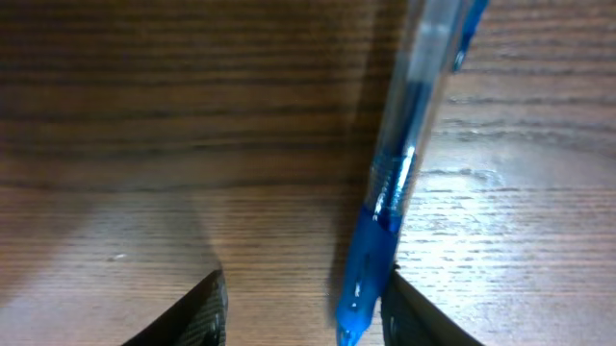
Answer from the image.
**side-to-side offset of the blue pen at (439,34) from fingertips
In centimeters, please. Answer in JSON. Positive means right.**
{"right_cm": 2.7}

